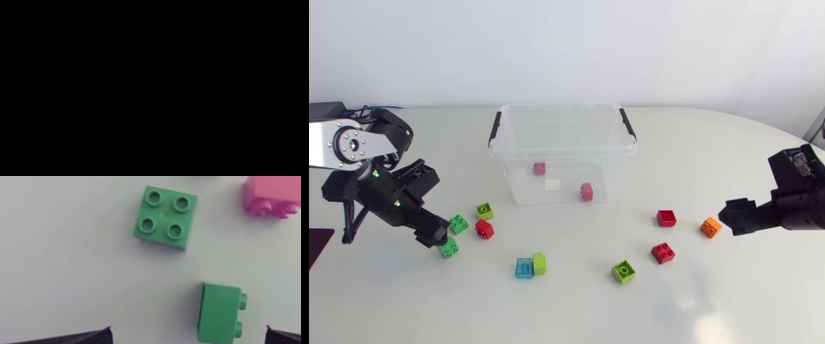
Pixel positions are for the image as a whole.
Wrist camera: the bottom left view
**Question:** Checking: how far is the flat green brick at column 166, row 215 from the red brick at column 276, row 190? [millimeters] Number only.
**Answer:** 63

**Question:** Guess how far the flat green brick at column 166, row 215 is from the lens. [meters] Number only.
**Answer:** 0.149

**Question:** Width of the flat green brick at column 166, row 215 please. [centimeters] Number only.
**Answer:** 3.1

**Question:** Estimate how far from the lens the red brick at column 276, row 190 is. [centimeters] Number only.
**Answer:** 13.7

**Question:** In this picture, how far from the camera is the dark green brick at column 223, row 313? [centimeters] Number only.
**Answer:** 13.8

